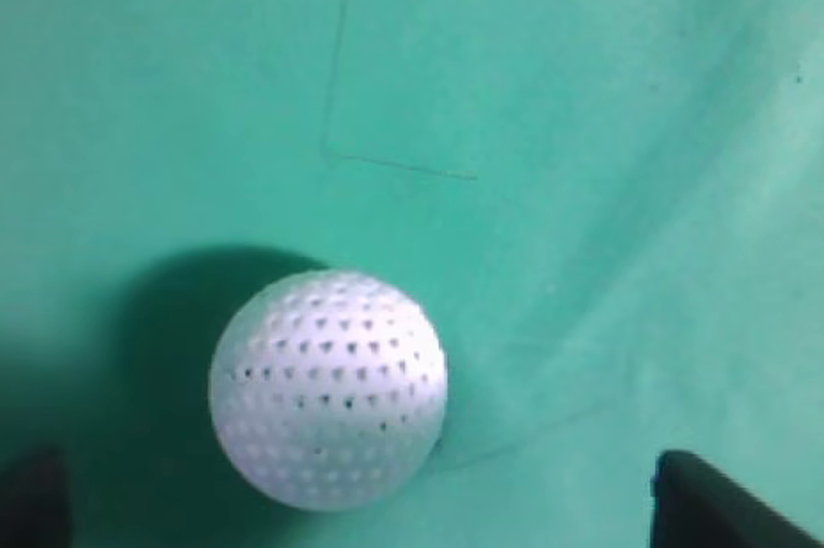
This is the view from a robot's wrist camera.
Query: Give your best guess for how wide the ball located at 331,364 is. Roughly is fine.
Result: 39 mm
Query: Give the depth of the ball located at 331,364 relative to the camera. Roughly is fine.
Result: 132 mm
